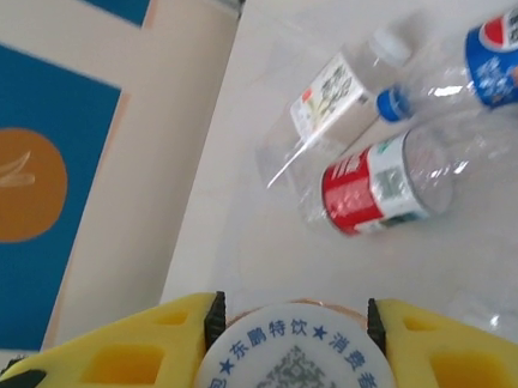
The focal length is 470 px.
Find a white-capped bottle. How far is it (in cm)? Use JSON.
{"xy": [293, 385], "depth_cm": 6.8}
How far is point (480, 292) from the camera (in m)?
0.325
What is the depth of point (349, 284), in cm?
42.1
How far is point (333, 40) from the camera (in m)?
0.555
